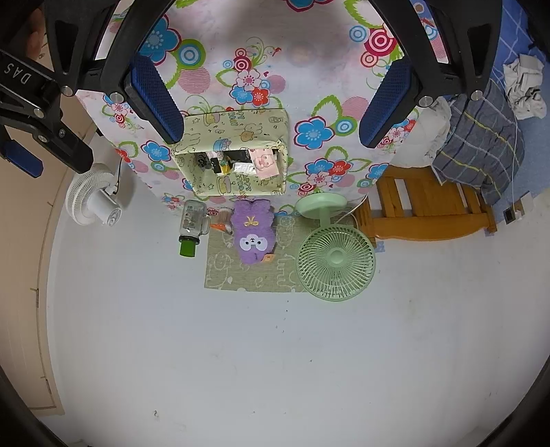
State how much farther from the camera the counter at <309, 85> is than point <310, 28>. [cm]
about 9.4 cm
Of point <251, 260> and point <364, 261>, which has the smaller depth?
point <364, 261>
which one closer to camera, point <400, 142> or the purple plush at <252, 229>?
point <400, 142>
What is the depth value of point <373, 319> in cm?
about 62.8 cm
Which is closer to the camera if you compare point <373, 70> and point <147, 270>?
point <373, 70>
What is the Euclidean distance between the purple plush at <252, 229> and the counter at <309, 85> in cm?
about 46.9 cm
